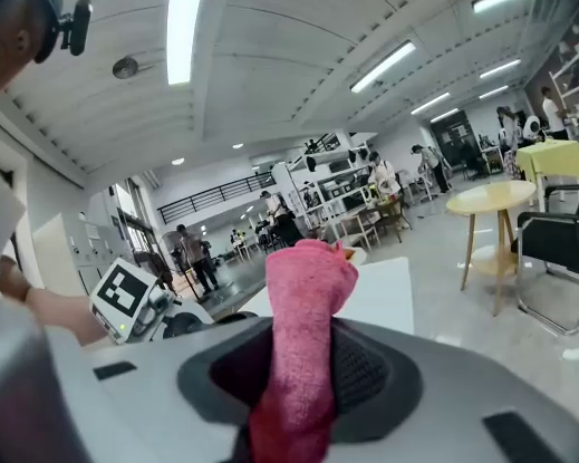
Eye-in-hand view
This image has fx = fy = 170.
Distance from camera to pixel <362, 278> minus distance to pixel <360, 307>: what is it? Roughly 14 centimeters farther from the camera.
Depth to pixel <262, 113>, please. 264 centimeters.
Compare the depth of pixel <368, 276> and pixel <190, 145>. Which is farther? Pixel <190, 145> is further.
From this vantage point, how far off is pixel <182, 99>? 159 centimeters or so.
